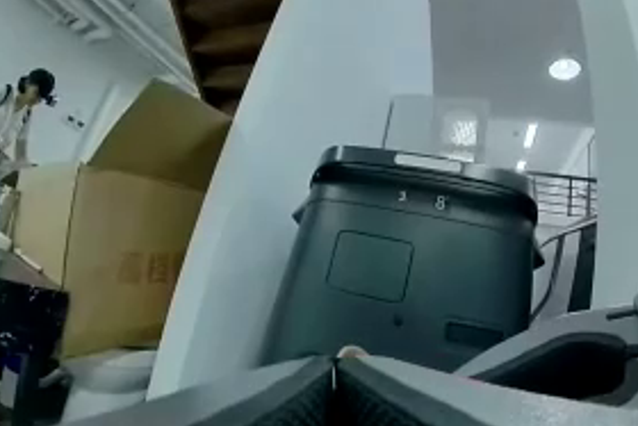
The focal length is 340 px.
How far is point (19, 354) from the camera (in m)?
0.533
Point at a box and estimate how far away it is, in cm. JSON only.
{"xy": [128, 215], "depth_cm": 79.6}
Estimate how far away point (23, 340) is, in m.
0.537
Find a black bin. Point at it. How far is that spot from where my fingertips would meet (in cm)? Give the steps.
Where the fingertips would meet: at (348, 349), depth: about 11.0 cm
Black bin: at (424, 258), depth: about 65.5 cm
Forward = object depth - fingertip depth = 65.5 - 11.0 = 54.5 cm
Right of the fingertips: about 18.8 cm
Down from the fingertips: about 7.8 cm
Total distance = sqrt(forward^2 + right^2 + down^2) = sqrt(54.5^2 + 18.8^2 + 7.8^2) = 58.2 cm
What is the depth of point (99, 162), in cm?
70.6
